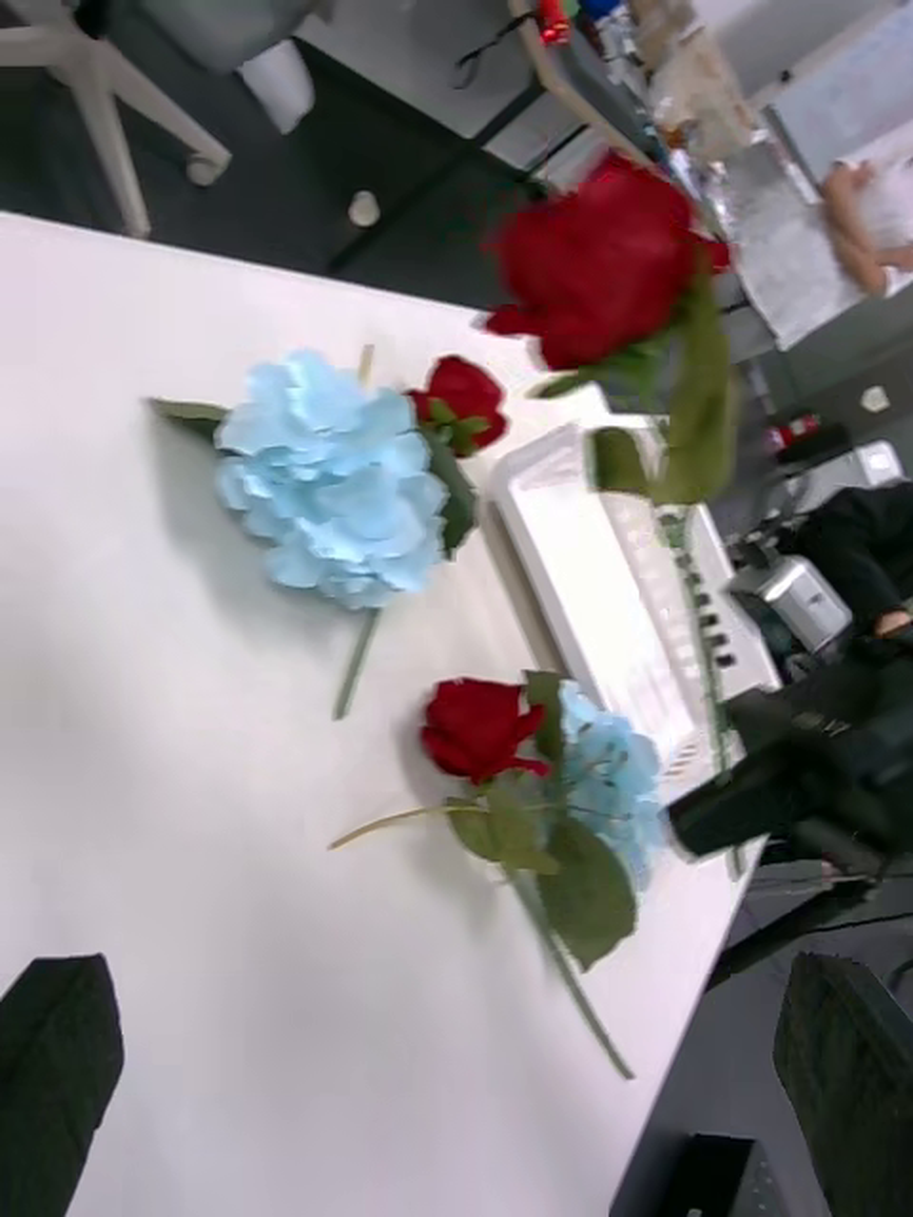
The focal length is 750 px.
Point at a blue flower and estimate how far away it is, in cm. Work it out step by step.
Location: (337, 487)
Opposite edges: (281, 364), (378, 608)
Apparent size = sqrt((378 - 281)^2 + (608 - 364)^2) = 263 px
Real size ≈ 15.9 cm
Distance = focal length * real size / apparent size = 750 * 15.9 / 263 = 45.3 cm
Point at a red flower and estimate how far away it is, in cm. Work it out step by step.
Location: (480, 733)
Opposite edges: (421, 736), (538, 725)
Apparent size = sqrt((538 - 421)^2 + (736 - 725)^2) = 118 px
Real size ≈ 8.1 cm
Distance = focal length * real size / apparent size = 750 * 8.1 / 118 = 51.5 cm
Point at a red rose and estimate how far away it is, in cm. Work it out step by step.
Location: (470, 404)
Opposite edges: (430, 376), (499, 437)
Apparent size = sqrt((499 - 430)^2 + (437 - 376)^2) = 92 px
Real size ≈ 7.8 cm
Distance = focal length * real size / apparent size = 750 * 7.8 / 92 = 63.6 cm
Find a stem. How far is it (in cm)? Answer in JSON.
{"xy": [343, 704], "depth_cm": 47.9}
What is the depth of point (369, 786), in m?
0.473
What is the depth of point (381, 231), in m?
1.934
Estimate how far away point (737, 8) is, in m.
2.669
